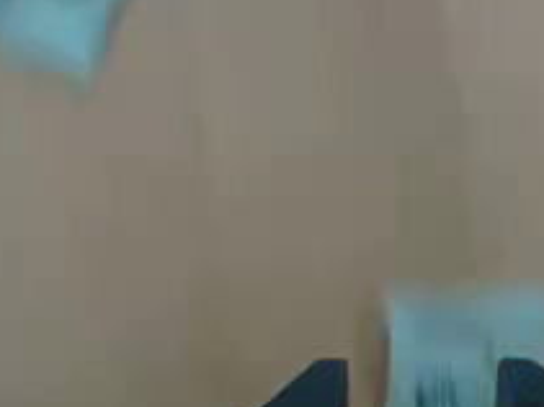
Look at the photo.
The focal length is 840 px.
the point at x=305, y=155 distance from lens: 15.6 centimeters
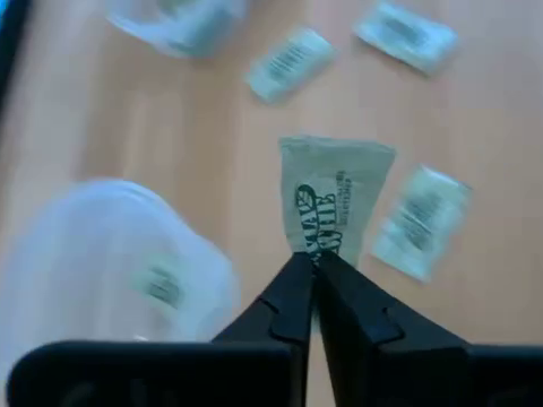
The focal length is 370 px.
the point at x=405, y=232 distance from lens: 20.8 centimeters
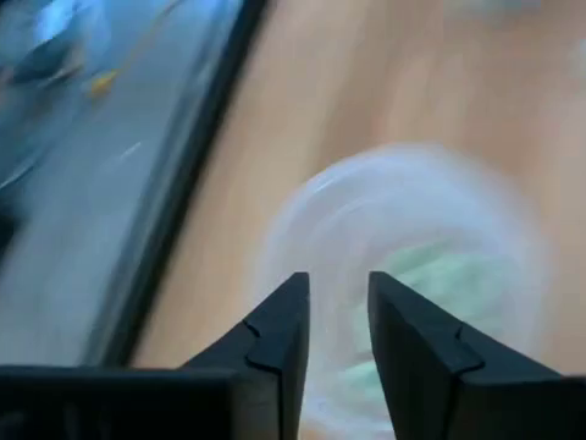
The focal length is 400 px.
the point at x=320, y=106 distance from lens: 29.3 centimeters
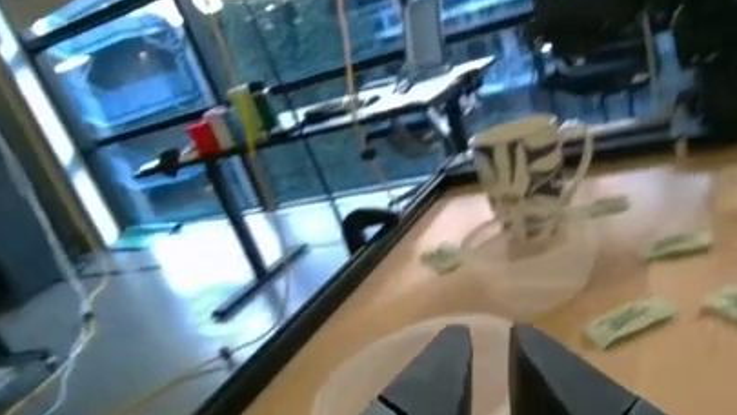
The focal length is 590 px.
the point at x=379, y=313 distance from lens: 53.7 centimeters
